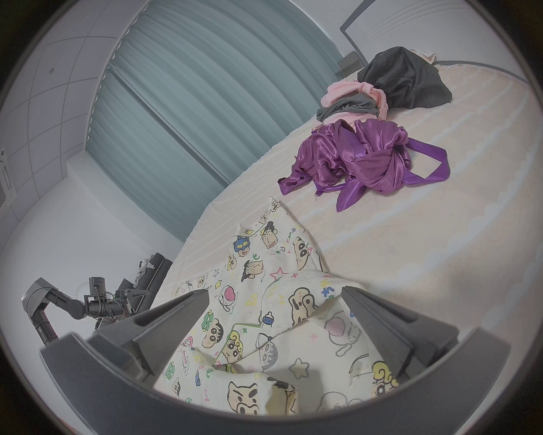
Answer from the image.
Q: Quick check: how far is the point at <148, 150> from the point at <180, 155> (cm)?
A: 49.8 centimeters
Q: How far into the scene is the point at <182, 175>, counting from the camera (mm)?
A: 1608 millimeters
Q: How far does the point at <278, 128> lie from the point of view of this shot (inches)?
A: 50.1 inches
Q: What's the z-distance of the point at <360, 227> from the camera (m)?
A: 0.169 meters
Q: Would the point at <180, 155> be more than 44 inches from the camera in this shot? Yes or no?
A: Yes
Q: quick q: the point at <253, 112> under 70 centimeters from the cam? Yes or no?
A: No
